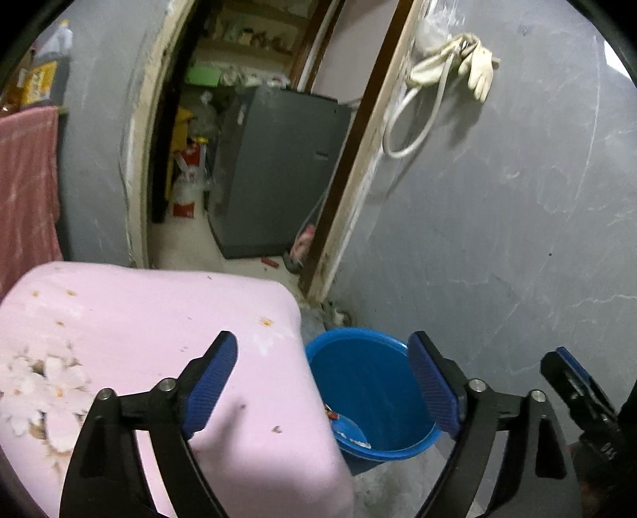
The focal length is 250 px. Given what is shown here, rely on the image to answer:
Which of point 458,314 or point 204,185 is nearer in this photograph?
point 458,314

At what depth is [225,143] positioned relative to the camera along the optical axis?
41.05 inches

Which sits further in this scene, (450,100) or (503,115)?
(450,100)

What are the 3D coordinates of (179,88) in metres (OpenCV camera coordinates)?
(-0.774, -0.993, 0.903)

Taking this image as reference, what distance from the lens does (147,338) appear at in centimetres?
20.0

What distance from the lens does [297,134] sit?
94.9cm

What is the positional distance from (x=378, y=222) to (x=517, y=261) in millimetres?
545

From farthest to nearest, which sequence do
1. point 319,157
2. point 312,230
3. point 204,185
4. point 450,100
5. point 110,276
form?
1. point 204,185
2. point 312,230
3. point 319,157
4. point 450,100
5. point 110,276

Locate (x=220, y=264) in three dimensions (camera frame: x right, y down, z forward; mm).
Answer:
(-490, -19, 1140)

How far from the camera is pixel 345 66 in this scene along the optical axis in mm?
1067

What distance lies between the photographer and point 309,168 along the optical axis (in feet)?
3.56

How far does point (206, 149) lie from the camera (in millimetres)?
1297

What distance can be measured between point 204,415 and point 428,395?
0.08 metres

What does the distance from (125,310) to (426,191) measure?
0.82 meters

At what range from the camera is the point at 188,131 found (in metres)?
1.19

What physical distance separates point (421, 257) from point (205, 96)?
58.73 inches

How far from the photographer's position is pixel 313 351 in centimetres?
38.3

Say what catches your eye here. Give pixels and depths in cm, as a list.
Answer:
- pink mattress (139, 338): 19.6 cm
